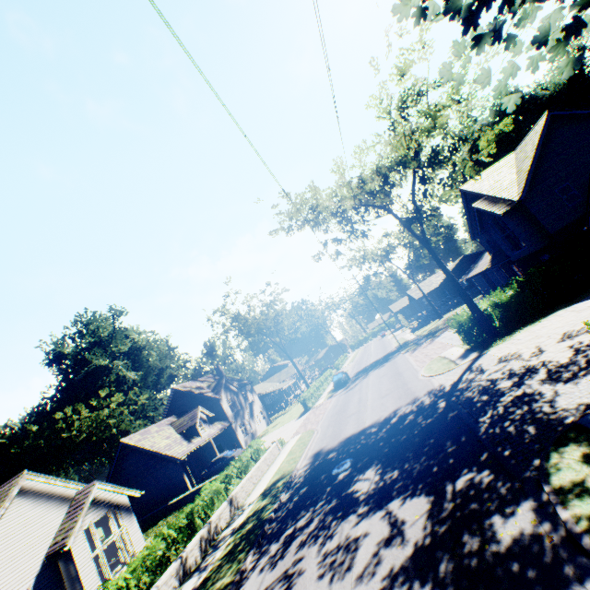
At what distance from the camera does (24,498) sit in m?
16.6

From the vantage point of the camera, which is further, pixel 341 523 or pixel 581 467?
pixel 341 523

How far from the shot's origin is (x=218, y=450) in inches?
1352

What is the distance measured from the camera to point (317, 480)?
13.5 metres

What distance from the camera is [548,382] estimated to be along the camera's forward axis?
995 cm

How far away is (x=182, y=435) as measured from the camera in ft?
104

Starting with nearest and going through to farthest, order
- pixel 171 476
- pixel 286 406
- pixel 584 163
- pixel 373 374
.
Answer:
pixel 584 163
pixel 171 476
pixel 373 374
pixel 286 406

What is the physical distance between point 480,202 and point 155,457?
37.6 meters

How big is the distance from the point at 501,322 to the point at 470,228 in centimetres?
1548

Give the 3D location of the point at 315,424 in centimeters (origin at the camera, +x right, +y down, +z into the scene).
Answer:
(177, 1108, 2523)

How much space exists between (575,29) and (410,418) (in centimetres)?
1422

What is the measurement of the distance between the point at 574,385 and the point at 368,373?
2746 cm

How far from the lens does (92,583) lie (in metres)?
16.2

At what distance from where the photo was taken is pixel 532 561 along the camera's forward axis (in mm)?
4934

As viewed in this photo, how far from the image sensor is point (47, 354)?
199 feet

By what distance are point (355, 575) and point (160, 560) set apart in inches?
359

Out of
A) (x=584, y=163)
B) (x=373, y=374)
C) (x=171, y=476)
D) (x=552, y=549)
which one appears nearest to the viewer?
(x=552, y=549)

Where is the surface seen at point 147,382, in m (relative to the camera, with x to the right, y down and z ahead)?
(-33.60, 19.79, 67.00)

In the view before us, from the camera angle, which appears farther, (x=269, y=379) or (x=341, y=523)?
(x=269, y=379)

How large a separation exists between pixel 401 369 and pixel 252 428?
2391cm

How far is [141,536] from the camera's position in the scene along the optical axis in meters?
19.6

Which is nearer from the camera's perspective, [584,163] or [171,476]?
[584,163]

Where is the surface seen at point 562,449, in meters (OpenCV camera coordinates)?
(6.07, 3.50, 6.69)
